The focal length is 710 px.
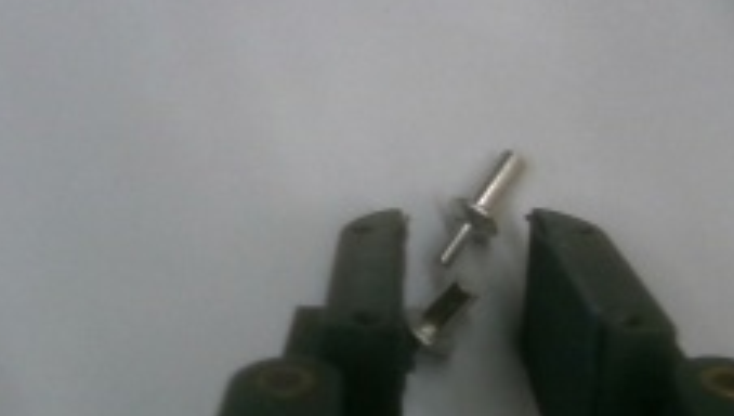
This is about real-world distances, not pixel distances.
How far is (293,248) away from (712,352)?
68 millimetres

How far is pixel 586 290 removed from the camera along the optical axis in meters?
0.07

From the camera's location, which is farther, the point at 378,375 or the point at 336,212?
the point at 336,212

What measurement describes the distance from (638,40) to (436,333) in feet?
0.19

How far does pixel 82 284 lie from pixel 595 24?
0.09 metres

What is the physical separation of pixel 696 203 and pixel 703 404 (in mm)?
56

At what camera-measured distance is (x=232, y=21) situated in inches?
4.77

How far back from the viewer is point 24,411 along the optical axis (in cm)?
11.4

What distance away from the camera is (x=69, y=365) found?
11.5 centimetres

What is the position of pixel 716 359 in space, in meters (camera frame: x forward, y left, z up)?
(0.068, -0.035, -0.015)

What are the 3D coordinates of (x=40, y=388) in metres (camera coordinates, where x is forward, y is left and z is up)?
(0.115, 0.052, -0.029)

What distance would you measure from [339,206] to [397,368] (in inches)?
1.85

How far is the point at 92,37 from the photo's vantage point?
123 millimetres

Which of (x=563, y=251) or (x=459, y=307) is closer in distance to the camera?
(x=563, y=251)

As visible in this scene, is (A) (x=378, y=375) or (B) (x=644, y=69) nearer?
(A) (x=378, y=375)

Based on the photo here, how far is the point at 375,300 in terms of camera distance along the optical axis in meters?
0.07

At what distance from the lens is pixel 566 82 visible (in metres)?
0.12

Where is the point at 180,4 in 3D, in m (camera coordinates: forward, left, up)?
(0.122, 0.032, 0.035)

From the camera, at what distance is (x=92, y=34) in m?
0.12

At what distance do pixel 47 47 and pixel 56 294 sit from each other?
0.138ft

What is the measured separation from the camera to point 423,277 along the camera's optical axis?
0.367 feet
